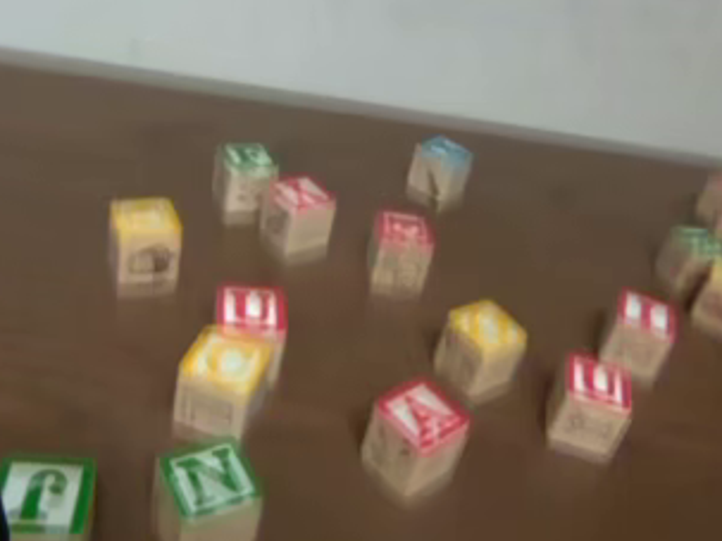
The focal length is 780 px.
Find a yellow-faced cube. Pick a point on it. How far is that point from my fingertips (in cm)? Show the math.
Where the fingertips would meet: pixel (361, 514), depth ≈ 9.5 cm
Yellow-faced cube: pixel (144, 218), depth ≈ 38.1 cm
Forward = object depth − fingertip depth = 38.1 − 9.5 = 28.6 cm
Right of the fingertips ≈ -11.0 cm
Down from the fingertips ≈ -4.5 cm
Straight-line distance = √(forward² + right² + down²) = √(28.6² + (-11.0)² + (-4.5)²) = 31.0 cm
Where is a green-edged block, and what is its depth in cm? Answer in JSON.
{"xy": [44, 480], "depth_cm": 24.9}
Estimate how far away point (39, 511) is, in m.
0.24
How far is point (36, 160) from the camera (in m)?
0.46
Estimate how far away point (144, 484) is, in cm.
29.3
